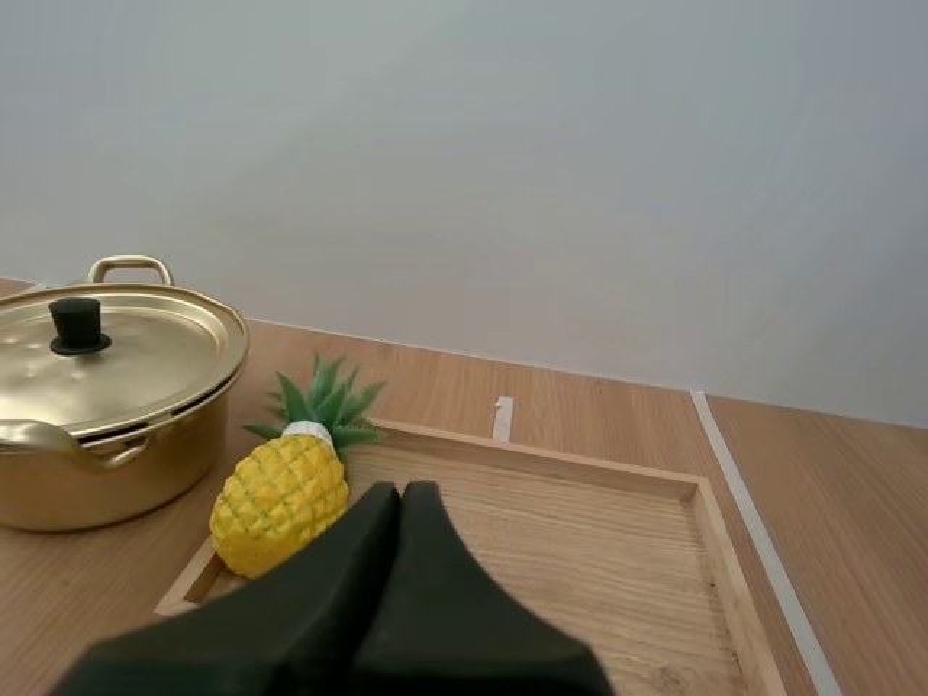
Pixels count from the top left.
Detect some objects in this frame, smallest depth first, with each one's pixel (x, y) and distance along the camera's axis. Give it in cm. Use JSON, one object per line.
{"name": "yellow toy pineapple", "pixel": [292, 487], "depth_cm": 24.3}
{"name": "gold pot", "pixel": [113, 386], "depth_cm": 28.0}
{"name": "wooden tray", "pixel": [638, 564], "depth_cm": 30.1}

